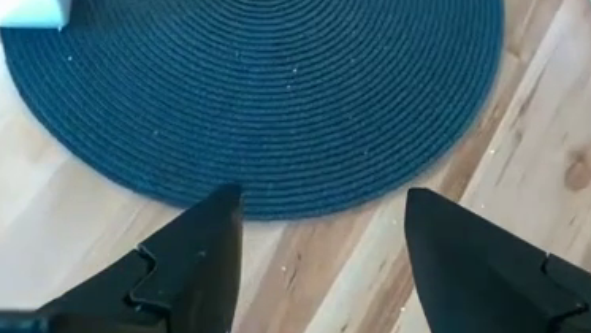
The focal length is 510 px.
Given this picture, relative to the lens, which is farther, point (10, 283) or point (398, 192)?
point (398, 192)

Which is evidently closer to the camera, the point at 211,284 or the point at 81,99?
the point at 211,284

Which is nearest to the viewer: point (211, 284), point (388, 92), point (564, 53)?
point (211, 284)

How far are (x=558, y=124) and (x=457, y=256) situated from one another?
34.1cm

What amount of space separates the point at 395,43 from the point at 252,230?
0.566ft

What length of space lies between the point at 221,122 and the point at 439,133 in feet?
0.495

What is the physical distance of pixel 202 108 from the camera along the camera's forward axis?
33.6 cm

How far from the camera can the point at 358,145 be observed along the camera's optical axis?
1.136 ft

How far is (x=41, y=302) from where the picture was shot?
0.949ft

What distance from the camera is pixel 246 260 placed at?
0.314m

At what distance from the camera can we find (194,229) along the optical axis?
0.280ft

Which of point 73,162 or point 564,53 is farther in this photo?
point 564,53

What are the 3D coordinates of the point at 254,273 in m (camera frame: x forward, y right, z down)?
(0.313, -0.025, 0.063)

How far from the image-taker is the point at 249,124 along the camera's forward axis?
0.338 m

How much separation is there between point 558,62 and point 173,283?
0.404m

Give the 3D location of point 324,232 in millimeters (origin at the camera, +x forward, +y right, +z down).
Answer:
(326, 18, 41)

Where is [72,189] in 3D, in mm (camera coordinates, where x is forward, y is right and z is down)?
(309, -135, 14)

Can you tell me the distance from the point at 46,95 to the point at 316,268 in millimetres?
202

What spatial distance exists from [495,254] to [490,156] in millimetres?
305

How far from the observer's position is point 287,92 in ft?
1.145

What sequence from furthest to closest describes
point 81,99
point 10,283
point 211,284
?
1. point 81,99
2. point 10,283
3. point 211,284

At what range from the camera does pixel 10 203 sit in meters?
0.301

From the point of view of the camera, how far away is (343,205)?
333 millimetres
